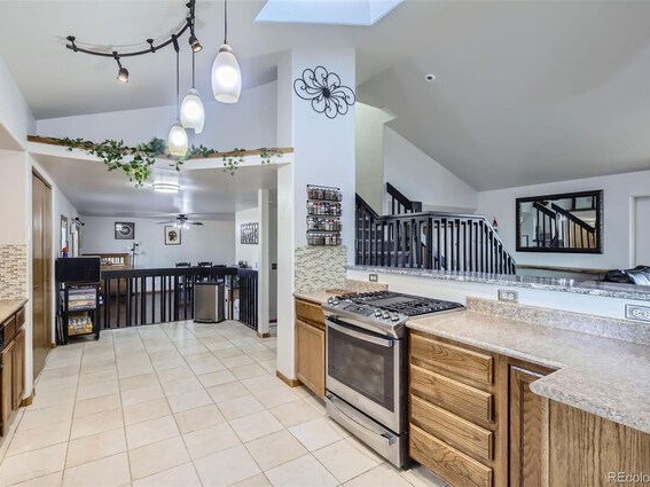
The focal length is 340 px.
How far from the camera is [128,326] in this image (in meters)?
5.33

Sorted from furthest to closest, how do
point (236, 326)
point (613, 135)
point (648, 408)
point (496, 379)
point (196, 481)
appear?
point (236, 326), point (613, 135), point (196, 481), point (496, 379), point (648, 408)

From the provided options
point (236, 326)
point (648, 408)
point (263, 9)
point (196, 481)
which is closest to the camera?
point (648, 408)

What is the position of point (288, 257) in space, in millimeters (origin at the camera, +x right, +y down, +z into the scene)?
(-367, 136, 3340)

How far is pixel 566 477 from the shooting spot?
1187 mm

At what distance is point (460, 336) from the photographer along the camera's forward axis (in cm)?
177

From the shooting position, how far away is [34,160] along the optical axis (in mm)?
3063

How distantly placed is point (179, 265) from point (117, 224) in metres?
2.11

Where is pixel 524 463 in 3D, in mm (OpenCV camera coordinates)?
(884, 979, 1532)

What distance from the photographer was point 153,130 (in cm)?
408

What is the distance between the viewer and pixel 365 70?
159 inches

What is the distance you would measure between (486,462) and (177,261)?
32.4 ft

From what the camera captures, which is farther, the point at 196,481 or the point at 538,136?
the point at 538,136

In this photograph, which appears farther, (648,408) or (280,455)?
(280,455)

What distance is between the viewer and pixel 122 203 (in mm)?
6466

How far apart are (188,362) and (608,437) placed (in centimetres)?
373

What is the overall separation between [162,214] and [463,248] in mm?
7595

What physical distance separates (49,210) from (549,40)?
18.9 feet

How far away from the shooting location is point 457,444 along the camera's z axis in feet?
5.86

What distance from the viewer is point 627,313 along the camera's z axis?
1704mm

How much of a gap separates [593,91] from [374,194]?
9.84 feet

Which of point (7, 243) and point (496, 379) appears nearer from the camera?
point (496, 379)

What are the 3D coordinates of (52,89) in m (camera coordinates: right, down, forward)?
(-2.35, -1.32, 2.84)
